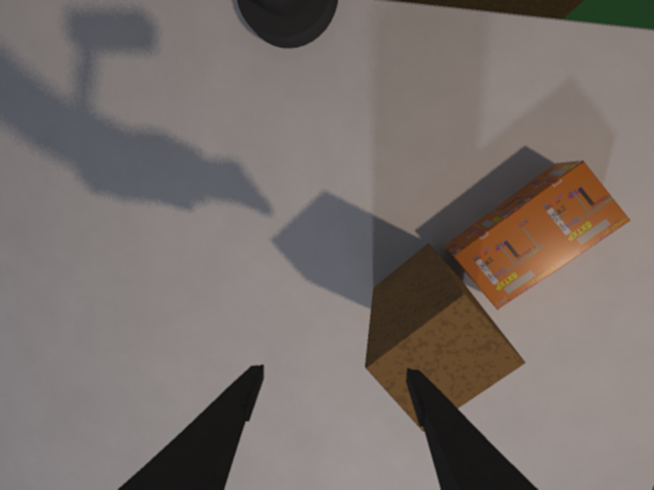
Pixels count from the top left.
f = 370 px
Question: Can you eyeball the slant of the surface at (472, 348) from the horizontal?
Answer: 0°

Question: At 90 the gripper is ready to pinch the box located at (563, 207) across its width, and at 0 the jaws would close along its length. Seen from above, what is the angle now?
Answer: 41°

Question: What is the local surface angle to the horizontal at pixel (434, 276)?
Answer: 90°

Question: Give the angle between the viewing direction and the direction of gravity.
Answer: 13°

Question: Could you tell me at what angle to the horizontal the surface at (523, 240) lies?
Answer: 0°

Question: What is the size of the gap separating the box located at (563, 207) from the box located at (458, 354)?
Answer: 0.007 m

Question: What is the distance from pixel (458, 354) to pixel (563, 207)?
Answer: 0.165 m

